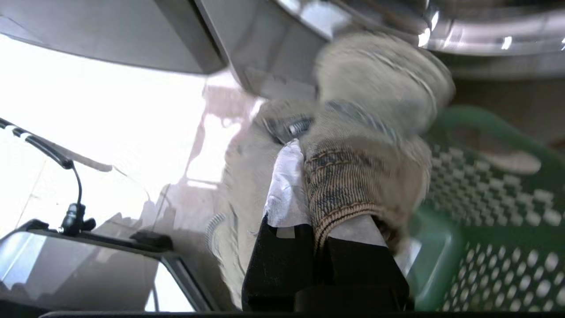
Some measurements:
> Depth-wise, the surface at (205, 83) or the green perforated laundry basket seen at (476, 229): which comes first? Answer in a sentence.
Between the green perforated laundry basket seen at (476, 229) and the surface at (205, 83), the nearer to the camera turns out to be the green perforated laundry basket seen at (476, 229).
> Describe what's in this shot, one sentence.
A wrist-camera view of a gripper with beige fabric at its jaws, a green perforated basket on the right, a shiny metallic curved surface at the top and a bright tiled floor on the left.
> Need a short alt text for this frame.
Gripper holding beige fabric near a machine
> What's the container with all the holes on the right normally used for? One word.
Storage
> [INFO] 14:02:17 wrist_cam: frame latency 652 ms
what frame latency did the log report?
652 ms
